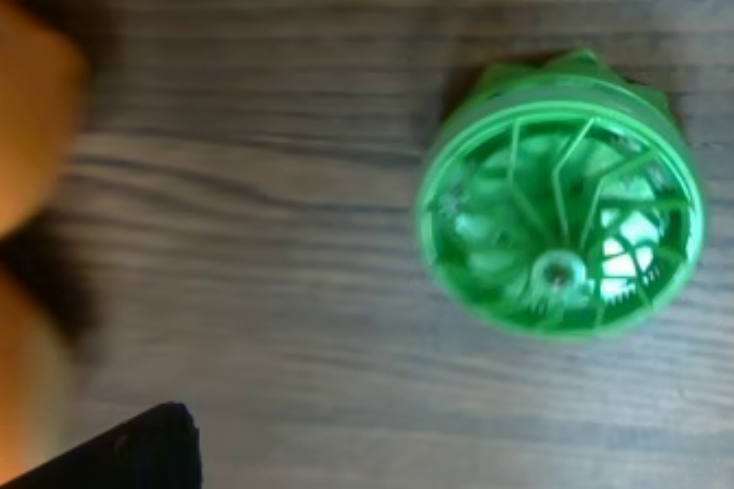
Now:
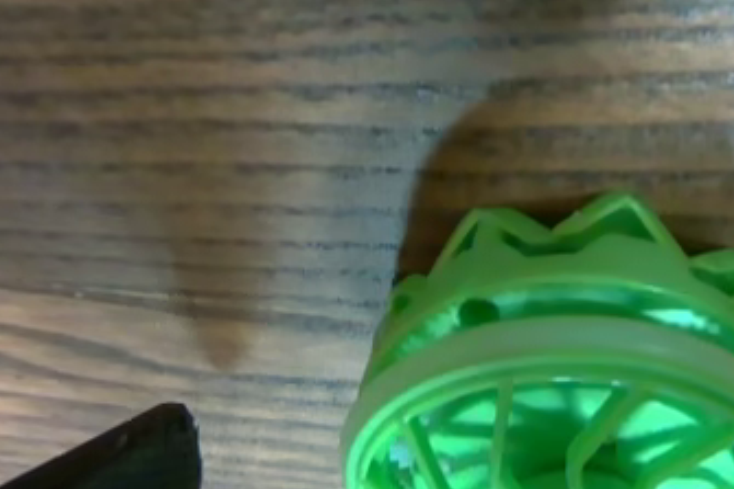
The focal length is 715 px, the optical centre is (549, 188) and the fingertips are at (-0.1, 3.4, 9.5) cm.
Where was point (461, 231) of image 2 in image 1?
[482, 79]
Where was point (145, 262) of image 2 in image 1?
[277, 112]
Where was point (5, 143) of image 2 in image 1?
[200, 25]
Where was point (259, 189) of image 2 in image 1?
[356, 54]
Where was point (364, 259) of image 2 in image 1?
[420, 105]
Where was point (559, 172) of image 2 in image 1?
[545, 35]
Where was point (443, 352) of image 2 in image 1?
[479, 111]
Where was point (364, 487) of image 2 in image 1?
[431, 218]
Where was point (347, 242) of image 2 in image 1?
[410, 92]
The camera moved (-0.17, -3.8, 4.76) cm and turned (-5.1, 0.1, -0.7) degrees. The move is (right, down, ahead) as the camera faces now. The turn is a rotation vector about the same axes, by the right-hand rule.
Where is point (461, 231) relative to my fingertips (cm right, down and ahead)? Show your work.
In image 1: (482, 79)
Lens distortion: small
Corrected for the turn = (482, 79) rotated by (5.1, -0.1, 0.7) degrees = (481, 12)
Parallax in y = 12 - 231 = -219 px
Pixels from centre = 12 - 188 = -176 px
Depth = (focal length * move down - pixels from centre * move ahead) / parallax = (715 * (-3.8) - (-176) * 4.76) / (-219) = (-2717 - (-837.76)) / (-219) = -1879.24 / (-219) = 8.6 cm
Right of the camera = (x - centre x) * depth / focal length = (461 - 549) * 8.6 / 715 = -1.1 cm
Down from the camera = (y - centre y) * depth / focal length = (231 - 188) * 8.6 / 715 = 0.5 cm
Offset = (right, down, depth) - fingertips = (-1.1, 0.5, 8.6) - (-0.1, 3.4, 9.5) = (-1.0, -2.9, -0.9) cm
Would closing now pinch that exact spot? no
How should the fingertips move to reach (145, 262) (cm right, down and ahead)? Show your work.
In image 1: (277, 112)
Lens distortion: small
Corrected for the turn = (277, 112) rotated by (5.1, -0.1, 0.7) degrees = (273, 43)
Parallax in y = 43 - 262 = -219 px
Pixels from centre = 43 - 188 = -145 px
Depth = (focal length * move down - pixels from centre * move ahead) / parallax = (715 * (-3.8) - (-145) * 4.76) / (-219) = (-2717 - (-690.2)) / (-219) = -2026.8 / (-219) = 9.3 cm
Right of the camera = (x - centre x) * depth / focal length = (145 - 549) * 9.3 / 715 = -5.3 cm
Down from the camera = (y - centre y) * depth / focal length = (262 - 188) * 9.3 / 715 = 1.0 cm
Offset = (right, down, depth) - fingertips = (-5.3, 1.0, 9.3) - (-0.1, 3.4, 9.5) = (-5.2, -2.4, -0.2) cm
Would closing now pinch that exact spot? no
